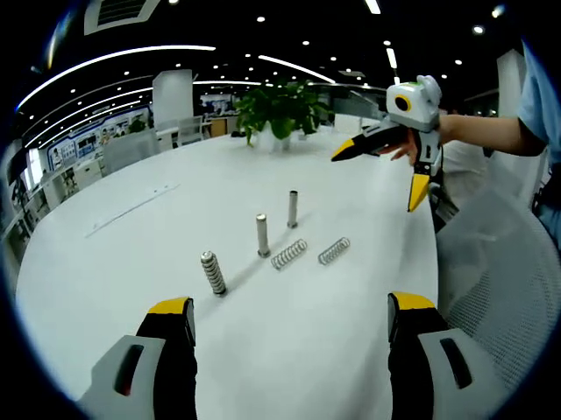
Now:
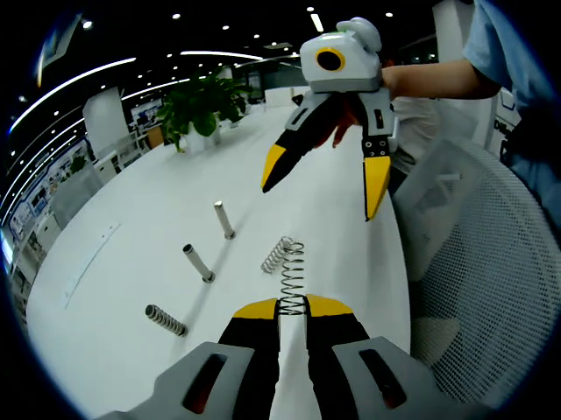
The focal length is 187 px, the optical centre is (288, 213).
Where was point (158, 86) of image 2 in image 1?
[230, 81]
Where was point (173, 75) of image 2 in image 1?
[247, 75]
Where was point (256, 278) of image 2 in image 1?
[310, 266]
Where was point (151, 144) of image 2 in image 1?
[212, 134]
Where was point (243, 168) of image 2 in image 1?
[310, 176]
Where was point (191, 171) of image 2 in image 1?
[258, 164]
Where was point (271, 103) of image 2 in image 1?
[338, 128]
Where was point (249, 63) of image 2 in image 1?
[322, 84]
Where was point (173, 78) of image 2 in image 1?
[246, 78]
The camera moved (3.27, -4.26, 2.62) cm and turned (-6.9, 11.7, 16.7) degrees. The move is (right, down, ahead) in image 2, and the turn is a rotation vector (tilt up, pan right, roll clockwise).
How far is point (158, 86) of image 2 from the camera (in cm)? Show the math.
Match in image 1: (230, 81)
Lens distortion: too large to triangulate
Depth by eye ≈ 372.9 cm
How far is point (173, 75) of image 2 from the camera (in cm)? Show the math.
Match in image 1: (247, 75)
Lens distortion: too large to triangulate
Depth by eye ≈ 383.2 cm
